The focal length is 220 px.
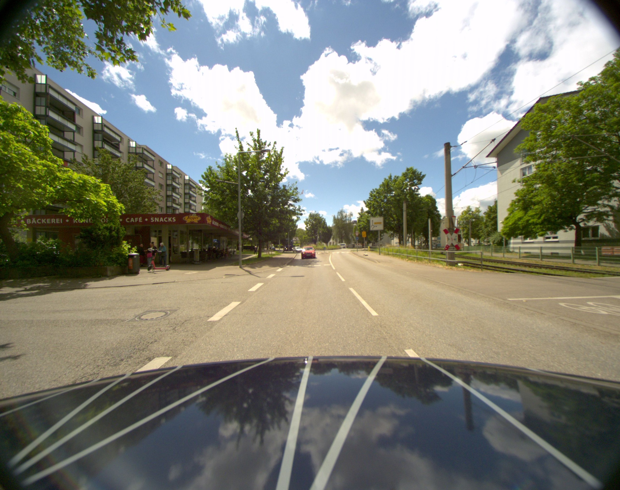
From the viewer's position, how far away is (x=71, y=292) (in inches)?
325

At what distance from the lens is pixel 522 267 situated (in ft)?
45.5

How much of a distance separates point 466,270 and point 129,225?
20.7m

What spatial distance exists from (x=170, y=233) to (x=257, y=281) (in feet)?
38.3

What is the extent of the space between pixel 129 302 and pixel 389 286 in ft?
28.6

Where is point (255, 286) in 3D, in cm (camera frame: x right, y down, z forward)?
(-229, 162, 894)

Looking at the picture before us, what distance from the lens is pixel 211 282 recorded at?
10.2 metres

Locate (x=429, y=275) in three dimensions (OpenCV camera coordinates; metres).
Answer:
(5.71, 1.34, 10.54)

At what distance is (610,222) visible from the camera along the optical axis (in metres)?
19.4

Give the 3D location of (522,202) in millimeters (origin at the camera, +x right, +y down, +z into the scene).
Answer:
(19626, -4205, 20198)

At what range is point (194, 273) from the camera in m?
12.8

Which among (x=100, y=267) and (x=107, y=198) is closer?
(x=100, y=267)

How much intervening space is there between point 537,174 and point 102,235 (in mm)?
27904

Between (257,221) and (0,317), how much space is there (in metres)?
19.1

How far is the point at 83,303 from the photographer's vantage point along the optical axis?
6724mm

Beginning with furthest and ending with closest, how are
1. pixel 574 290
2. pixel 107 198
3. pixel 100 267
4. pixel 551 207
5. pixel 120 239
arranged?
pixel 551 207 → pixel 107 198 → pixel 120 239 → pixel 100 267 → pixel 574 290

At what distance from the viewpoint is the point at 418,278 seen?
9633 millimetres

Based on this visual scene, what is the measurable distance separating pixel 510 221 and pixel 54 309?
101 feet

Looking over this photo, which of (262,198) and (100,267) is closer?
(100,267)

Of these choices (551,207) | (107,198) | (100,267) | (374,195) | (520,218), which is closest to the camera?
(100,267)

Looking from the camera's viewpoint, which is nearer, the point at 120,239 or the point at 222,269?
the point at 120,239

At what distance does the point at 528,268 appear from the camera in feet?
43.5

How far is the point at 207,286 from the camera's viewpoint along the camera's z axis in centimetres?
925
